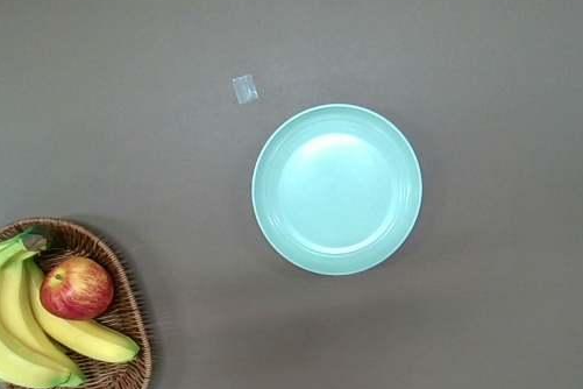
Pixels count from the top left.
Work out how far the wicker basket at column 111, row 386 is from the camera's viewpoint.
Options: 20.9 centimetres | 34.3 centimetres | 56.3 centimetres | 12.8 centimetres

56.3 centimetres

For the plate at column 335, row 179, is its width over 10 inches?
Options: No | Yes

No

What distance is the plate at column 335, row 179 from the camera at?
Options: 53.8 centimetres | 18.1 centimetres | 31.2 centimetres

53.8 centimetres

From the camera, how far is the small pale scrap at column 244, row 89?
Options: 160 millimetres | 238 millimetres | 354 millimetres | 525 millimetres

525 millimetres

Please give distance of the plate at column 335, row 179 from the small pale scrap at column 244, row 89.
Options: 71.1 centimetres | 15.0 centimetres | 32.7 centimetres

15.0 centimetres

